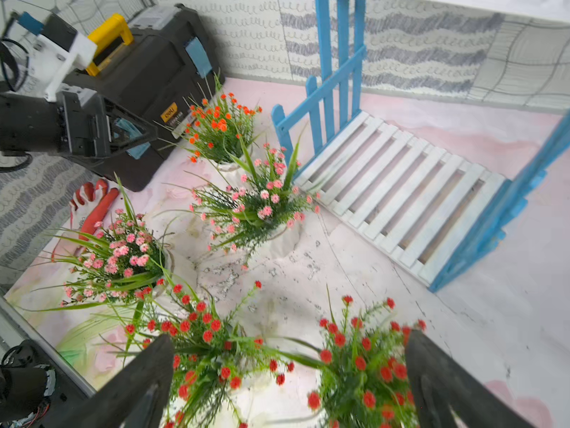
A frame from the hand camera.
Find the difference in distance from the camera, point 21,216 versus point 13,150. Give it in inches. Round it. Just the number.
12
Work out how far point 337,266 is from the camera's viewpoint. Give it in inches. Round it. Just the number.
15
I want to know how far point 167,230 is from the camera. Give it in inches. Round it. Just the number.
19
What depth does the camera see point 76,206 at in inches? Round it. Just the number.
22
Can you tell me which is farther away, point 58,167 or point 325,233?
point 58,167
